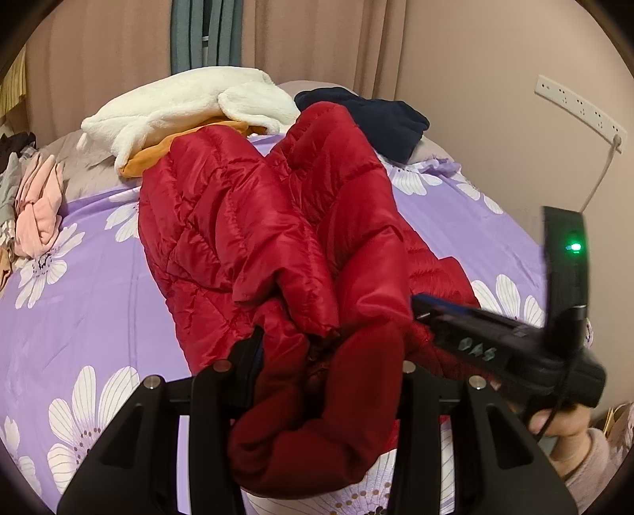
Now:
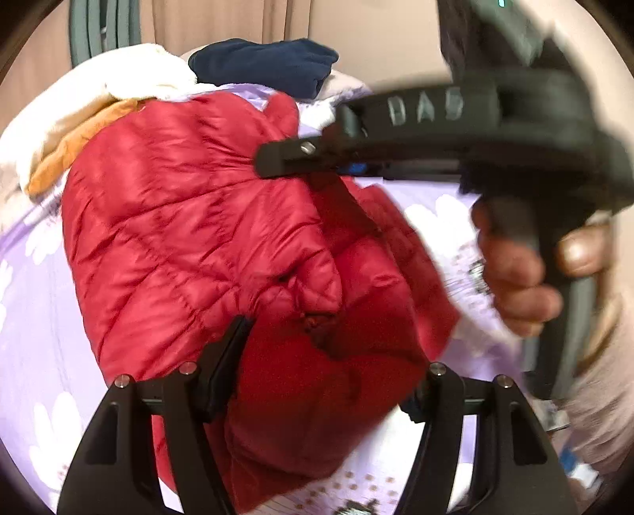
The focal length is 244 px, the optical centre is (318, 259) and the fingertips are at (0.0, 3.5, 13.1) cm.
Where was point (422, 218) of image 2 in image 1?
[483, 296]
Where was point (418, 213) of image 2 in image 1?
[480, 290]
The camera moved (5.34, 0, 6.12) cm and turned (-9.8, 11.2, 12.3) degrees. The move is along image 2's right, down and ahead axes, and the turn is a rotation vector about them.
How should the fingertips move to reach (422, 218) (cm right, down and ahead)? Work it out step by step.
Match in image 1: (483, 296)
Lens distortion: too large to triangulate
Depth by eye ≈ 29.3 cm
Right of the camera ≈ 13.6 cm
Down from the camera ≈ -5.3 cm
Offset = (right, down, depth) − fingertips = (13.6, -5.3, 29.3) − (0.0, 3.5, 13.1) = (13.6, -8.8, 16.2) cm
Would the fingertips close on that exact spot? no
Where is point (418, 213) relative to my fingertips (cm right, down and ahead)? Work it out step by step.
Match in image 1: (480, 290)
Lens distortion: too large to triangulate
Depth by eye ≈ 29.8 cm
Right of the camera ≈ 13.2 cm
Down from the camera ≈ -6.0 cm
Offset = (right, down, depth) − fingertips = (13.2, -6.0, 29.8) − (0.0, 3.5, 13.1) = (13.2, -9.5, 16.7) cm
Would the fingertips close on that exact spot? no
